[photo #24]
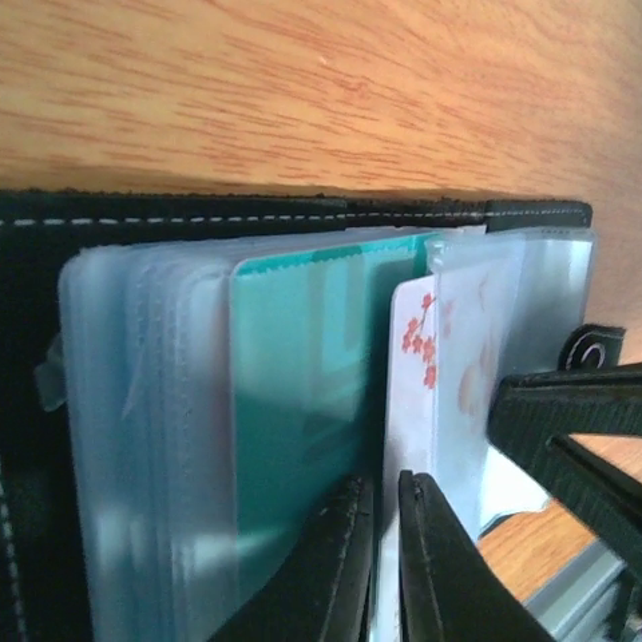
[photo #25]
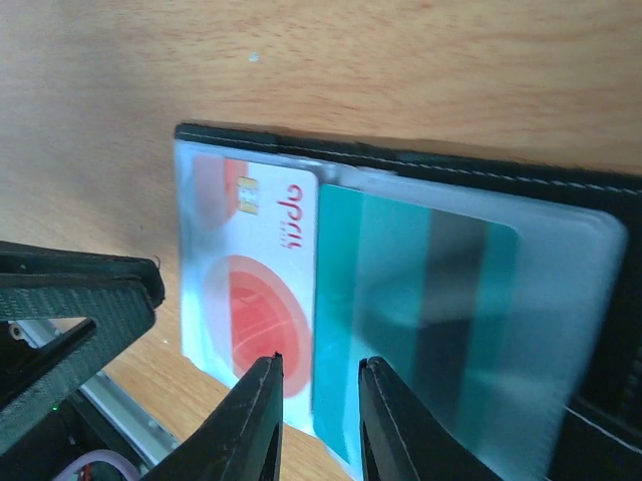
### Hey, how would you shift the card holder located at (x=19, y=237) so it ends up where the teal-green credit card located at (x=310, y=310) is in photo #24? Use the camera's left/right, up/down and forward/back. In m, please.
0.030 m right / 0.008 m down / 0.018 m forward

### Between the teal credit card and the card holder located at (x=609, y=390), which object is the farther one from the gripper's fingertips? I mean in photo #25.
the card holder

